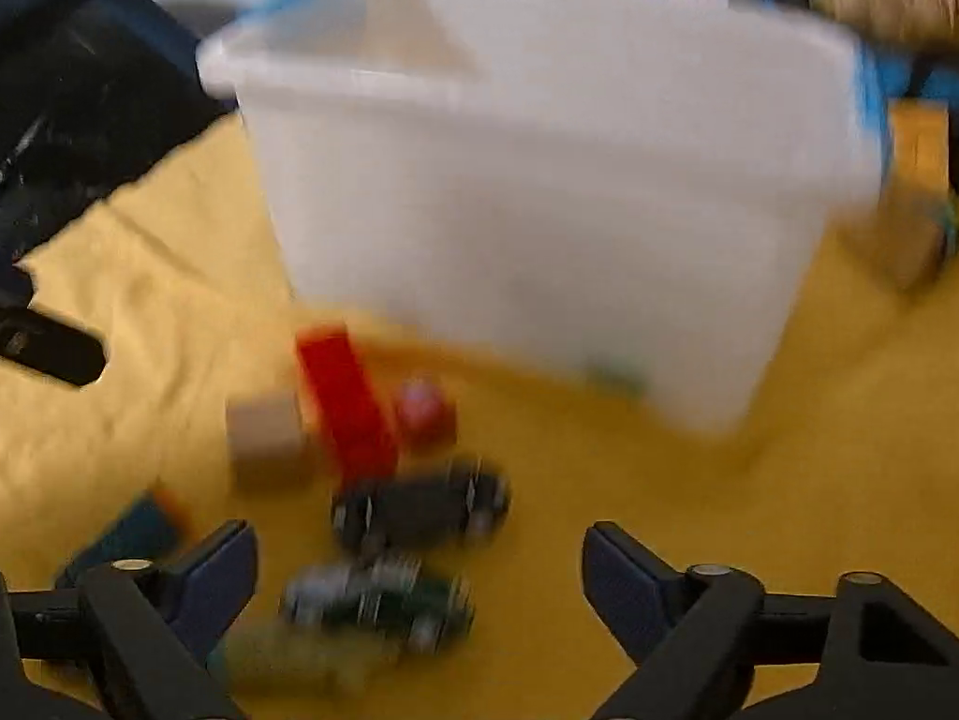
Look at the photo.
In a largest-first ranking, would it be wrong to place the white plastic container near [564, 169] ahead of the black toy car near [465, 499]?
Answer: No
If both were equally far from the lens, would the white plastic container near [564, 169] block less of the view behind it than the black toy car?
Answer: No
